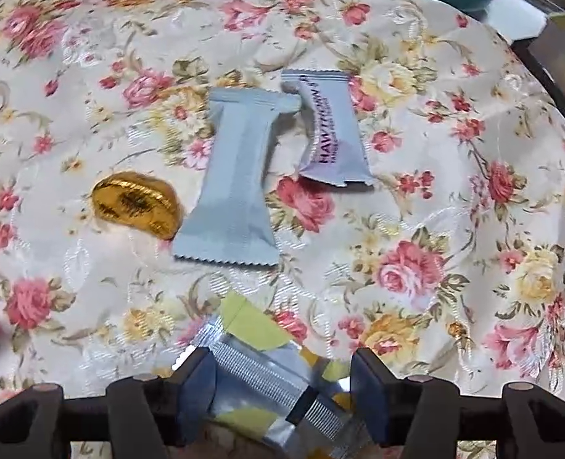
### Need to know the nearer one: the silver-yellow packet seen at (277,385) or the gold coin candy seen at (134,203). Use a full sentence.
Between the silver-yellow packet seen at (277,385) and the gold coin candy seen at (134,203), the one closer to the camera is the silver-yellow packet.

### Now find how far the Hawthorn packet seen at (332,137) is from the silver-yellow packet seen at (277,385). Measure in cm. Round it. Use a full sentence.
The real-world distance between the silver-yellow packet seen at (277,385) and the Hawthorn packet seen at (332,137) is approximately 11 cm.

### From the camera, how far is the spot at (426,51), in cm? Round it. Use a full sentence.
From where the picture was taken, the spot at (426,51) is about 23 cm away.

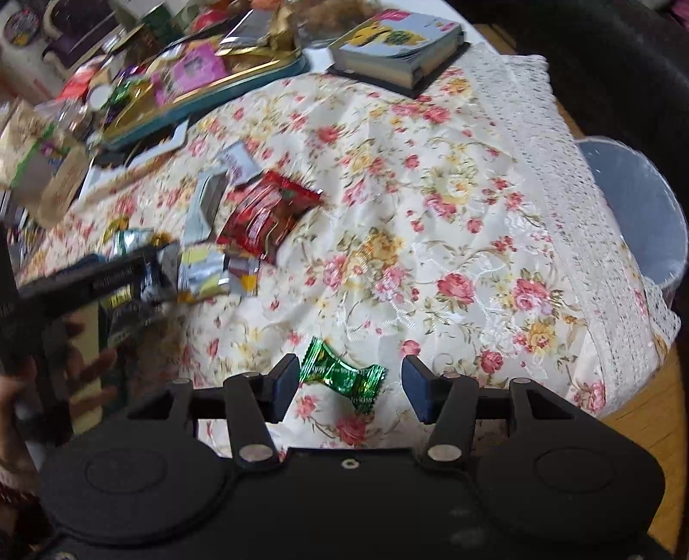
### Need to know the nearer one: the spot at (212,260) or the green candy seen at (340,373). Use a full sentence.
Between the spot at (212,260) and the green candy seen at (340,373), the one closer to the camera is the green candy seen at (340,373).

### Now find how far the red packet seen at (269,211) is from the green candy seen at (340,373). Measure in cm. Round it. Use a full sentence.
The real-world distance between the green candy seen at (340,373) and the red packet seen at (269,211) is approximately 13 cm.

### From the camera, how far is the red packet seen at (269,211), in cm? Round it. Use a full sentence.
From where the picture was taken, the red packet seen at (269,211) is about 23 cm away.

